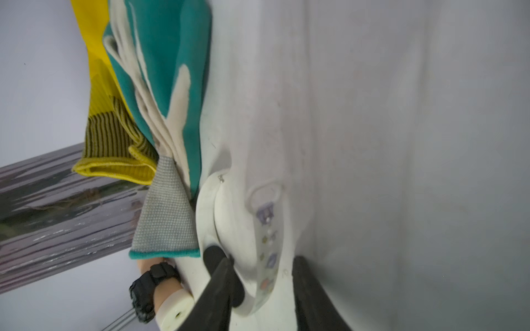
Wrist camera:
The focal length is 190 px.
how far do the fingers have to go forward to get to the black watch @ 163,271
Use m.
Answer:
around 0.126 m
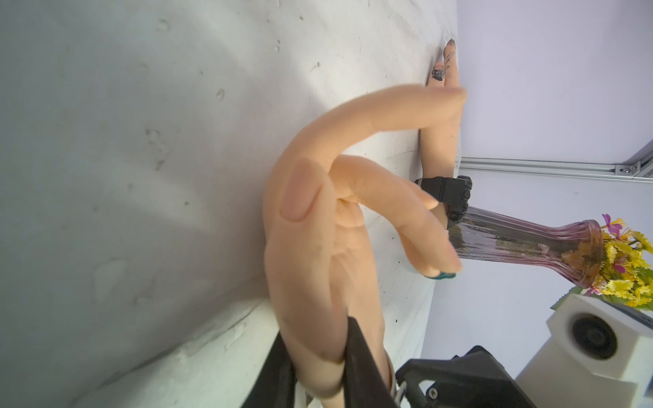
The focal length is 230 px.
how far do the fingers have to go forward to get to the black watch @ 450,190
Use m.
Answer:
around 0.178 m
